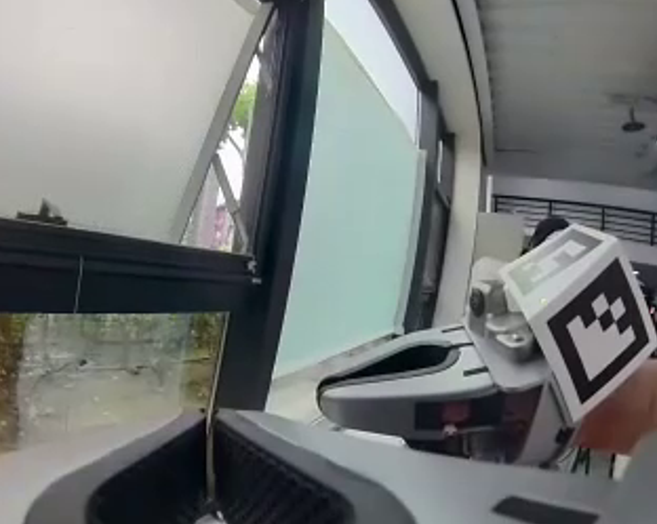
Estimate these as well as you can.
[INFO] foreground pick, the pale blind at column 64, row 85 vs the spot at column 308, row 72: the pale blind at column 64, row 85
[INFO] foreground pick, the spot at column 316, row 7 vs the spot at column 89, row 3: the spot at column 89, row 3
[INFO] foreground pick, the spot at column 30, row 131 vs the spot at column 272, row 129: the spot at column 30, row 131
